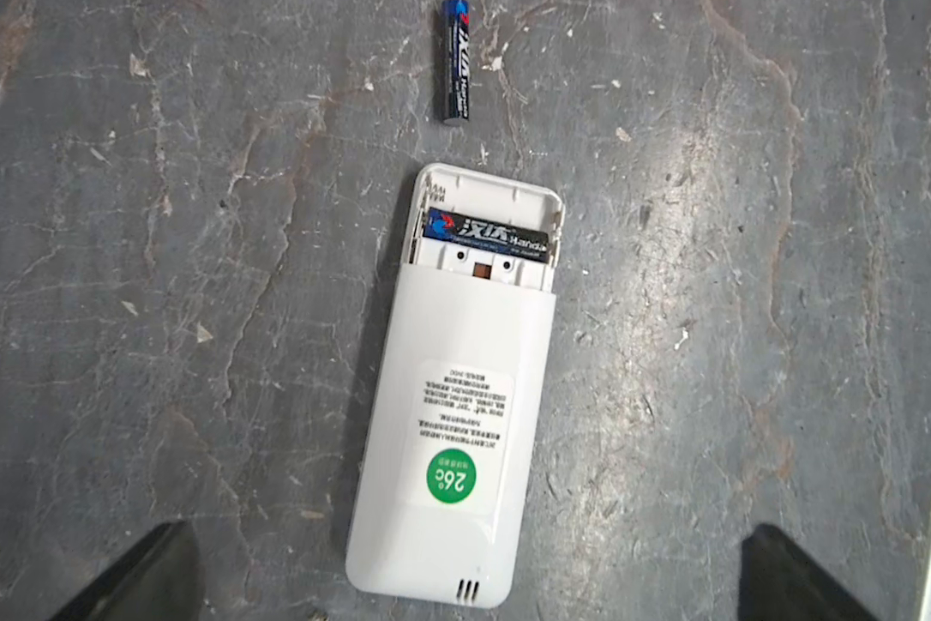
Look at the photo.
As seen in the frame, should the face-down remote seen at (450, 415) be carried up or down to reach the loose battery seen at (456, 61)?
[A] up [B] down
[A]
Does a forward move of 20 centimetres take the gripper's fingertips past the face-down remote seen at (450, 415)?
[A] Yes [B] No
[A]
